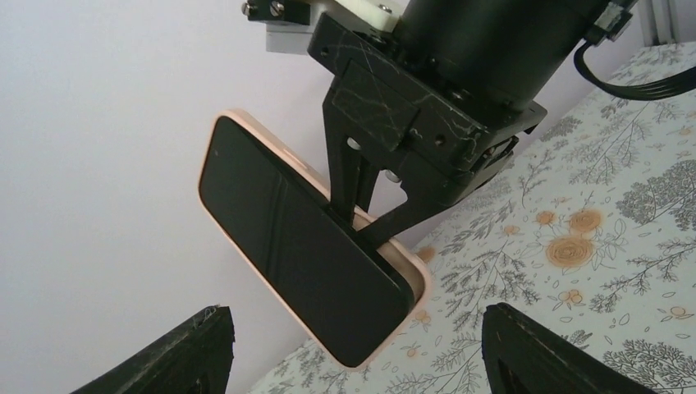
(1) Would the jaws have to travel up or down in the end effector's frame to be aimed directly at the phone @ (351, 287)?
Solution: down
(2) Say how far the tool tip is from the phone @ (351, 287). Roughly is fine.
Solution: 8 cm
